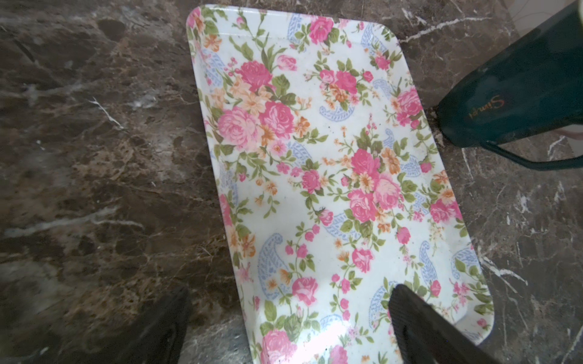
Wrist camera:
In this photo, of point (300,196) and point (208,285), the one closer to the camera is point (208,285).
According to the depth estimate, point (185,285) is 13 cm from the camera.
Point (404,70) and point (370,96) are 5 cm apart.
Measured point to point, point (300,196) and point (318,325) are 9 cm apart.
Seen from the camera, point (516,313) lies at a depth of 22 cm.
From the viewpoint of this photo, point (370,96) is 21 cm away.
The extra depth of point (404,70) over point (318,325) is 7 cm.
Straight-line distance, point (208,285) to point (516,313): 32 cm.
